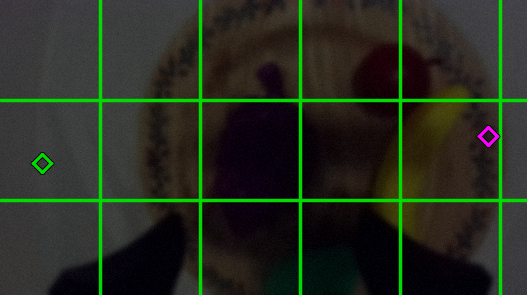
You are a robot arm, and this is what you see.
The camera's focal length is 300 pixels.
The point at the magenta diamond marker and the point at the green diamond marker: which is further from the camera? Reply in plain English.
That would be the point at the green diamond marker.
